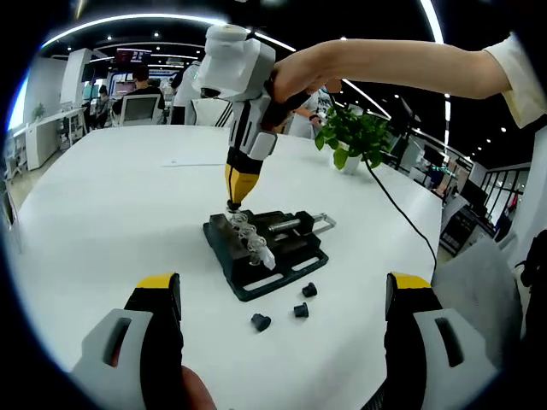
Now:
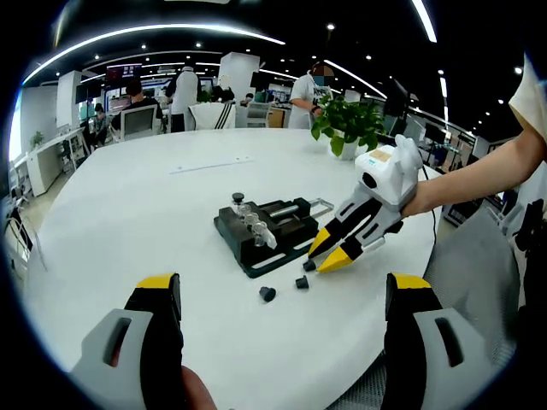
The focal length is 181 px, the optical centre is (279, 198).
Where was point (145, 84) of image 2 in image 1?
[152, 73]
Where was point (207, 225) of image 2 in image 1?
[195, 229]
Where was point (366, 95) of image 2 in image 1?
[369, 111]
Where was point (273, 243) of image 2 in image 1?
[272, 264]
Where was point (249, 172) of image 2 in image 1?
hidden
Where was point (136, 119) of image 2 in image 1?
[137, 106]
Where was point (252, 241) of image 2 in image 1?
[247, 259]
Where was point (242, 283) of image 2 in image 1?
[232, 305]
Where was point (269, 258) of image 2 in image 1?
[264, 279]
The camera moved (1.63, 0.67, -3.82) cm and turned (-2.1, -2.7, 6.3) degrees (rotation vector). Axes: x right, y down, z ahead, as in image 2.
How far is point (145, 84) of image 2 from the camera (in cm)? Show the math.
Same point in image 1: (152, 73)
Lens distortion: too large to triangulate
Depth by eye ≈ 382.2 cm
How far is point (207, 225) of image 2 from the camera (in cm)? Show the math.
Same point in image 1: (195, 229)
Lens distortion: too large to triangulate
Depth by eye ≈ 29.8 cm
